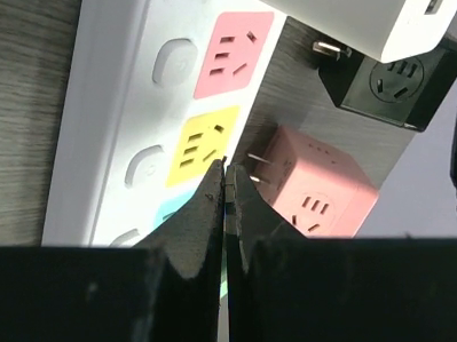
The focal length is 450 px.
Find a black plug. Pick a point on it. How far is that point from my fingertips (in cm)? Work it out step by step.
Where the fingertips would meet: pixel (226, 165), depth ≈ 14.9 cm
Black plug: pixel (402, 93), depth ≈ 25.6 cm
Forward = object depth - fingertip depth = 25.6 - 14.9 = 10.7 cm
Right of the fingertips ≈ 9.8 cm
Down from the fingertips ≈ -2.8 cm
Straight-line distance = sqrt(forward^2 + right^2 + down^2) = sqrt(10.7^2 + 9.8^2 + (-2.8)^2) = 14.8 cm
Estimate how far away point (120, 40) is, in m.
0.13
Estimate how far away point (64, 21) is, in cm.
14.0
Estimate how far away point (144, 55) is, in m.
0.13
